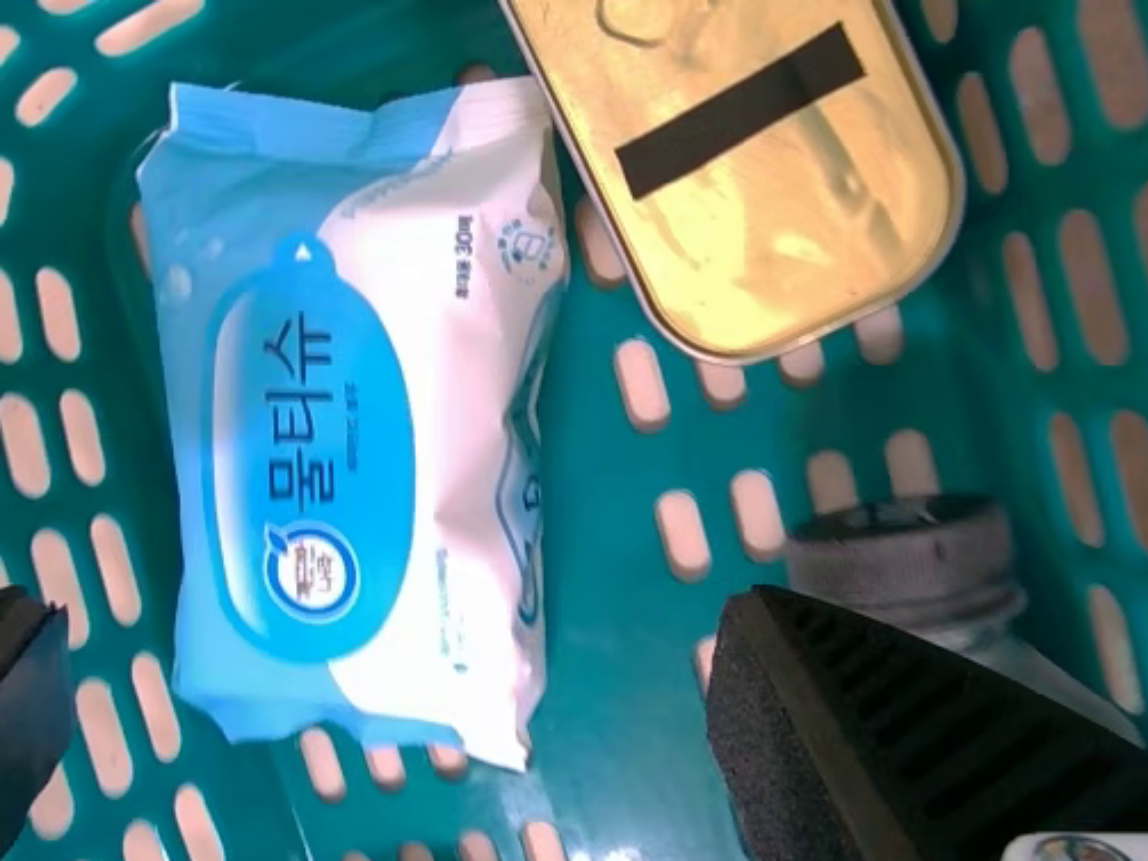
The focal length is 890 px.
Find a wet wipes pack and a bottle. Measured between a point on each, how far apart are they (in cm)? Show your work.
Wet wipes pack: at (364, 268), depth ≈ 16.5 cm
Bottle: at (920, 565), depth ≈ 15.6 cm
Offset across the image ≈ 11.3 cm
Depth offset = 16.5 - 15.6 = 0.9 cm
Straight-line distance = sqrt(offset across the image^2 + depth offset^2) = sqrt(11.3^2 + 0.9^2) = 11.3 cm
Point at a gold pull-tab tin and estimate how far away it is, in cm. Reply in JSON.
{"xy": [767, 158], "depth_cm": 15.5}
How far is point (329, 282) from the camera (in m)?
0.166
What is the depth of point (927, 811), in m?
0.076
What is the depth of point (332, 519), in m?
0.175
